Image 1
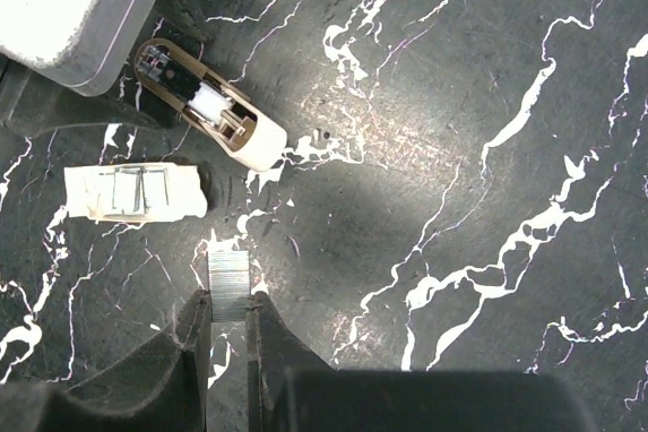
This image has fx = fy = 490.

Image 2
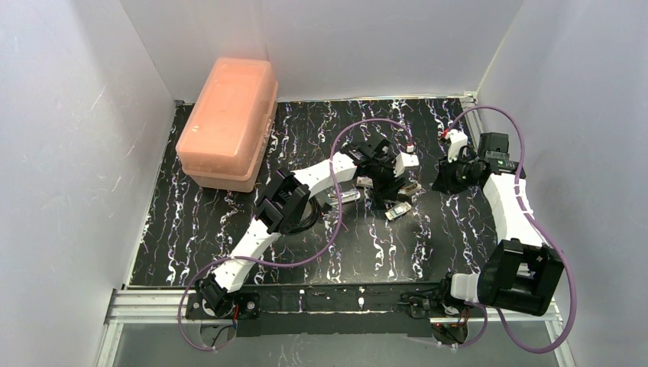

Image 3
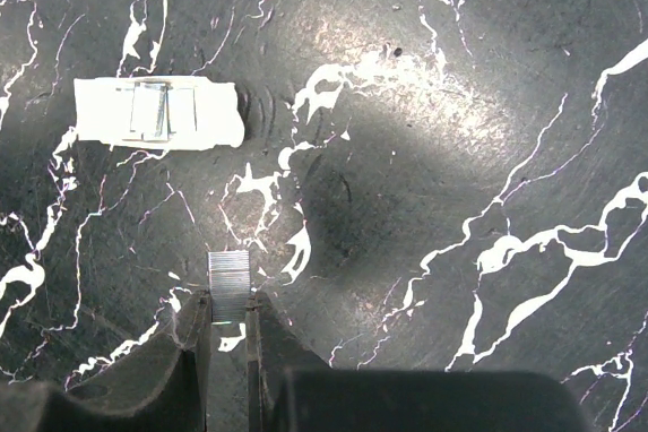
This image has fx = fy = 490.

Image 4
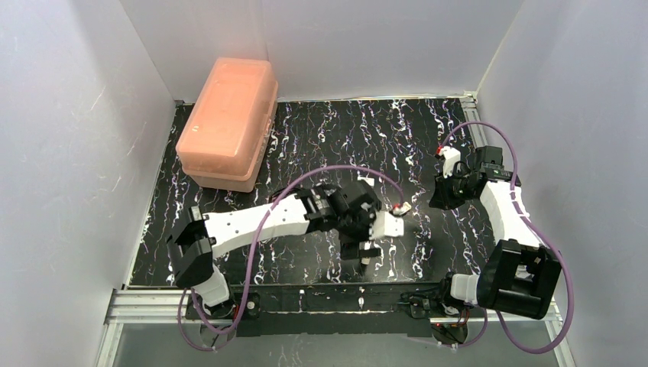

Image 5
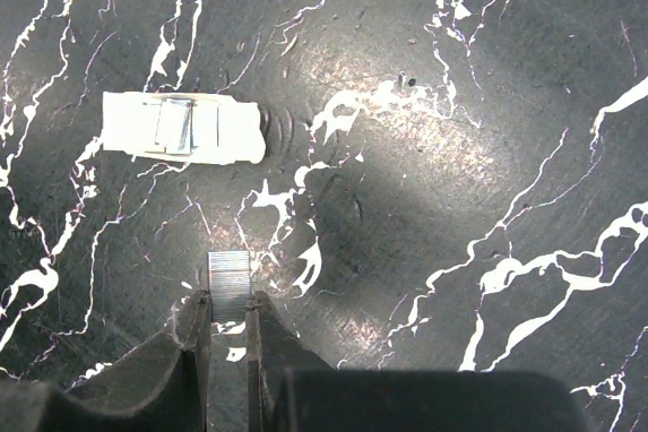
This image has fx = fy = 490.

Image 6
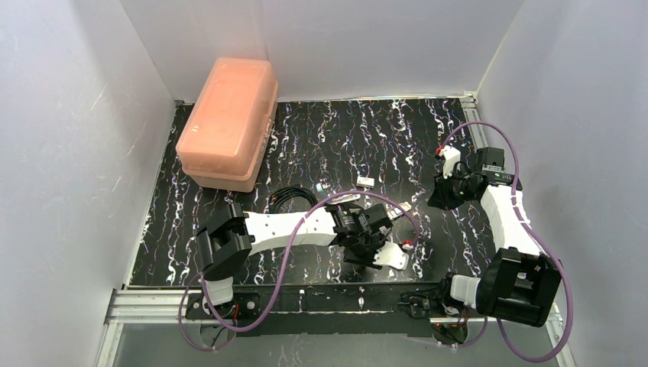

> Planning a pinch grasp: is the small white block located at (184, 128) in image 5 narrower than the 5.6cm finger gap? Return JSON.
{"estimate": true}
